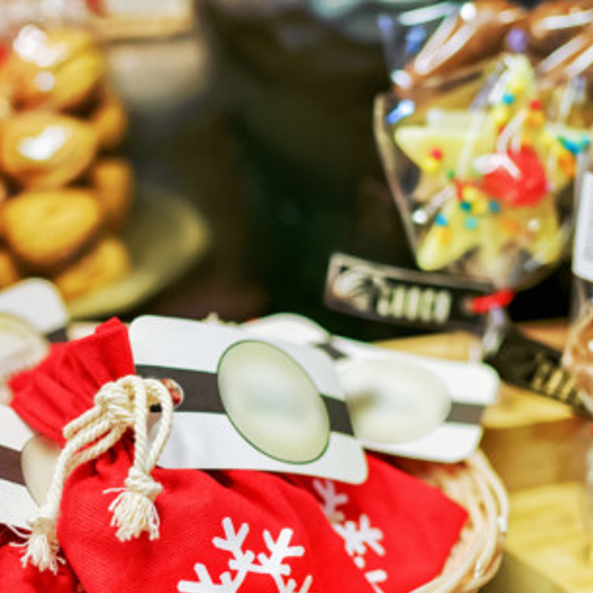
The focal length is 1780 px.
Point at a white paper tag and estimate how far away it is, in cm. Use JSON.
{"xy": [401, 393], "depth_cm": 70.8}
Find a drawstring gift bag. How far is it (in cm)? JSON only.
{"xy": [175, 508], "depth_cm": 58.5}
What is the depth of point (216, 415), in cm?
61.2
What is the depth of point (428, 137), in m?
0.737
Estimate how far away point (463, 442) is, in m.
0.689
